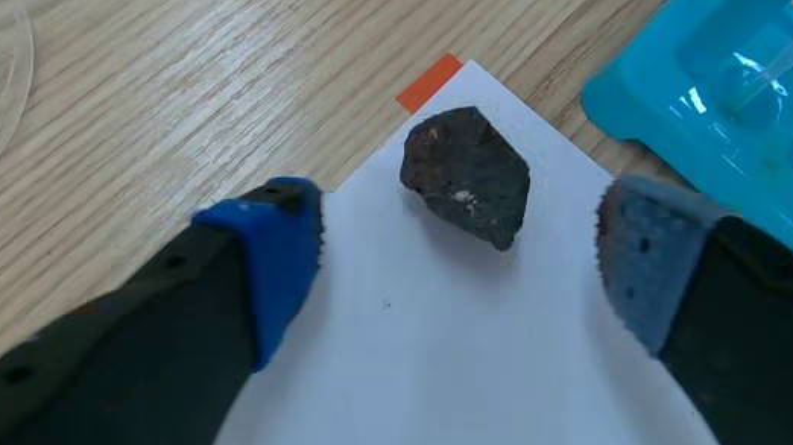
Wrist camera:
1. What width must the gripper clear to close on the dark lumpy mineral?
0.020 meters
2. Longest visible extent of the dark lumpy mineral?
A: 0.028 meters
B: 0.058 meters
A
